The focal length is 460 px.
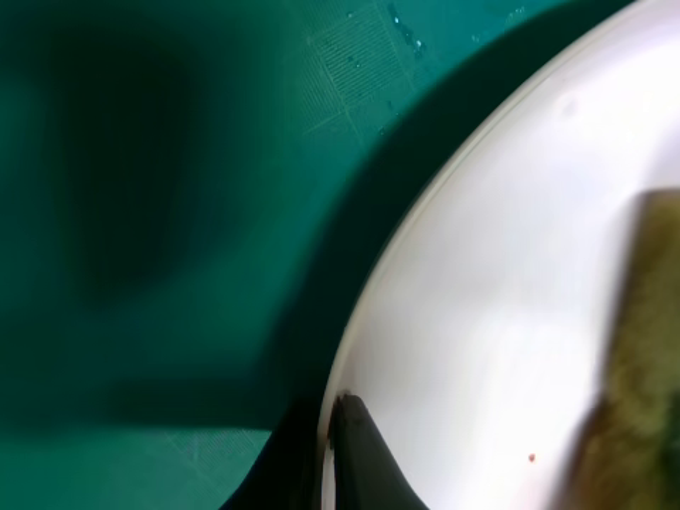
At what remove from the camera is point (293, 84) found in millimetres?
78

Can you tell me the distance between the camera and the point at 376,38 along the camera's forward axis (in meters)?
0.079

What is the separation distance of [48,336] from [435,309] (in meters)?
0.073

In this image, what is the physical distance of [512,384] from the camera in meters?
0.106

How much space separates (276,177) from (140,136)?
0.077ft

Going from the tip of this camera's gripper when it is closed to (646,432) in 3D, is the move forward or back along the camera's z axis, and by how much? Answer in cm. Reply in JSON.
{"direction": "forward", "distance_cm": 2.8}

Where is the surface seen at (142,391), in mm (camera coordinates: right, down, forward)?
(-38, 26, 87)

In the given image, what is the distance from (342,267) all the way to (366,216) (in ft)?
0.036

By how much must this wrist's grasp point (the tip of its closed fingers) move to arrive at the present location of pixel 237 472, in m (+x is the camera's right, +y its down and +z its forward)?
(-0.018, 0.012, 0.002)

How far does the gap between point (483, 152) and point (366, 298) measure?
36 millimetres

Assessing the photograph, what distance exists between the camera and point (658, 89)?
9.4 centimetres

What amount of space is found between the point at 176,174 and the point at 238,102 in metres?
0.016

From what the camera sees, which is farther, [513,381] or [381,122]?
[513,381]

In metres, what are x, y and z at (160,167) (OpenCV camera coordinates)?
(-0.030, -0.015, 0.076)

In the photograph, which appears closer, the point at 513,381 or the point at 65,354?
the point at 65,354

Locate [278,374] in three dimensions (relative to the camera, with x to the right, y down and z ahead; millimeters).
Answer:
(-13, 24, 93)

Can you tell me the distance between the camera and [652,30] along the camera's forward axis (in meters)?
0.089

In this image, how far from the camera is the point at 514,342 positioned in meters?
0.103

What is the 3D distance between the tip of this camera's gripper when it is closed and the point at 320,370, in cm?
1.0

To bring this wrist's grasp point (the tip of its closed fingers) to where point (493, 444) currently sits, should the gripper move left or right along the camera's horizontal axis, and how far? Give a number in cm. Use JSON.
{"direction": "right", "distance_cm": 4.0}

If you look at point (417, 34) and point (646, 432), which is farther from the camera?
point (646, 432)

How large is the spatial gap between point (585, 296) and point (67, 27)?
0.367 feet

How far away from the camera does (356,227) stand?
0.289 feet

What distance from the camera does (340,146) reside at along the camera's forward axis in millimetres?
83

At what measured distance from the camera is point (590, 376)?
0.111 metres
